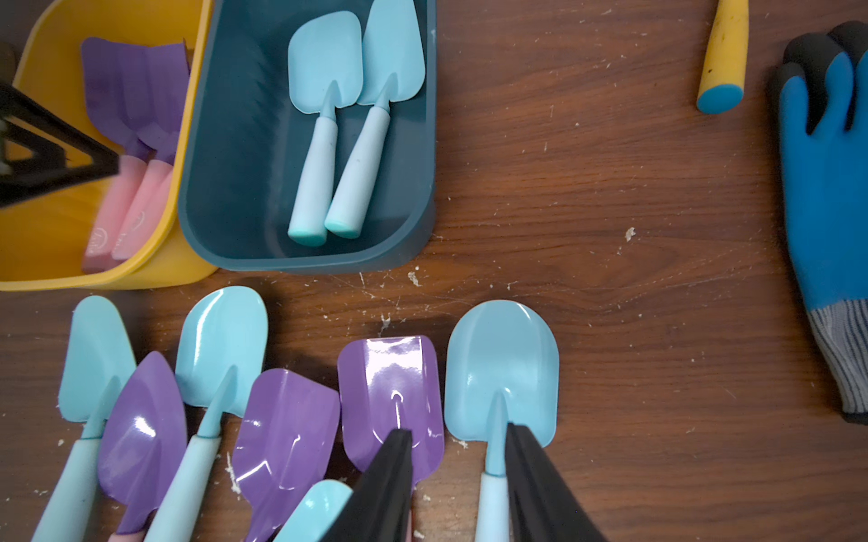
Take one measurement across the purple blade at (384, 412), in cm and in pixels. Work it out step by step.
Real size ≈ 6.6 cm
Edge pixels: (343, 416), (441, 408)
Size in pixels = √((441 - 343)² + (416 - 408)²) = 98 px
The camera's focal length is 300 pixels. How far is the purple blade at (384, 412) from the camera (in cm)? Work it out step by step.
Distance from the camera = focal length · real size / size in pixels = 300 · 6.6 / 98 = 20.2 cm
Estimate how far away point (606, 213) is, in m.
0.231
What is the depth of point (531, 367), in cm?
20.0
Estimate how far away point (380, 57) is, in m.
0.267
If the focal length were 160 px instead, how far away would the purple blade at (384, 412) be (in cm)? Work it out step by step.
Distance from the camera = focal length · real size / size in pixels = 160 · 6.6 / 98 = 10.8 cm
